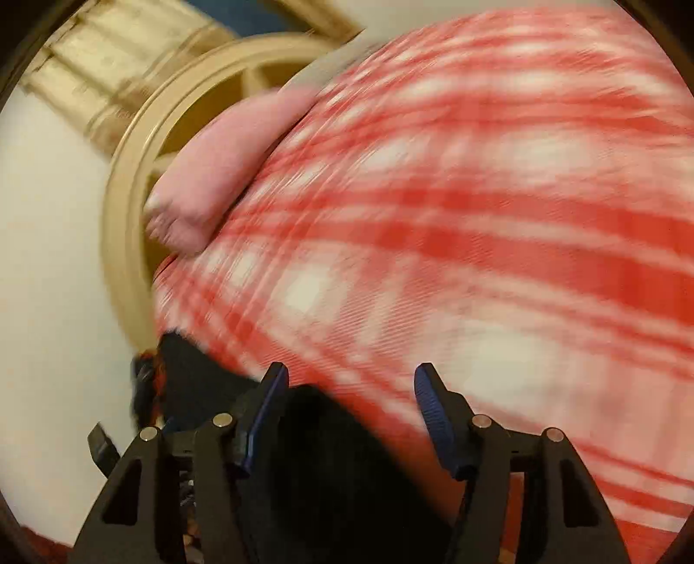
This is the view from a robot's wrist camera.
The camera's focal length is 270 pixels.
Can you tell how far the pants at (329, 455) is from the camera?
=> 12.4 centimetres
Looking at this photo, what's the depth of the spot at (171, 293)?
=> 56.1 centimetres
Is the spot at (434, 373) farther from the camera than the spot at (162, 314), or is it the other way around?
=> The spot at (162, 314)
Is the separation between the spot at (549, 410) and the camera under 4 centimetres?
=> No
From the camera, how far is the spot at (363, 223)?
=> 20.7 centimetres
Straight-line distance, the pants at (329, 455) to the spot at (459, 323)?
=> 9.7 centimetres
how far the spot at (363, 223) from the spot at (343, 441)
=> 15.7 centimetres
